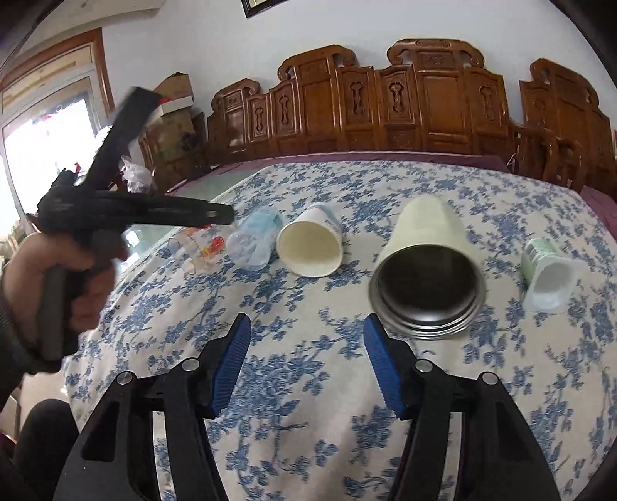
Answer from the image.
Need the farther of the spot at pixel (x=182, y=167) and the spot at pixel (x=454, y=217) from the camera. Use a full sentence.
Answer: From the camera's viewpoint, the farther of the spot at pixel (x=182, y=167) and the spot at pixel (x=454, y=217) is the spot at pixel (x=182, y=167).
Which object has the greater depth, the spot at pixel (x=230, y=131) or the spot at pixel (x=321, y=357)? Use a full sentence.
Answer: When the spot at pixel (x=230, y=131) and the spot at pixel (x=321, y=357) are compared by camera distance, the farther is the spot at pixel (x=230, y=131).
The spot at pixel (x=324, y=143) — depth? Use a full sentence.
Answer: Relative to the camera, the spot at pixel (x=324, y=143) sits at a depth of 128 centimetres.
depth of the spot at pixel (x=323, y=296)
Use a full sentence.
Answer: The estimated depth of the spot at pixel (x=323, y=296) from the camera is 25 centimetres.
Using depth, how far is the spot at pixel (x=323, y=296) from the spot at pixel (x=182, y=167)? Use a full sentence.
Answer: The real-world distance between the spot at pixel (x=323, y=296) and the spot at pixel (x=182, y=167) is approximately 187 centimetres.
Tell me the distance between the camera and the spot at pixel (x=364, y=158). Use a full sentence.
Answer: The spot at pixel (x=364, y=158) lies at roughly 102 centimetres from the camera.
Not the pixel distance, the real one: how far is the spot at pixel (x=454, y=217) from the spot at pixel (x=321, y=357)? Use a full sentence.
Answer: Measured point to point, the spot at pixel (x=454, y=217) and the spot at pixel (x=321, y=357) are 18 centimetres apart.
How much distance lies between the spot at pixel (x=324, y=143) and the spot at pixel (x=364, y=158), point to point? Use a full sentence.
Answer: The direct distance between the spot at pixel (x=324, y=143) and the spot at pixel (x=364, y=158) works out to 37 centimetres.
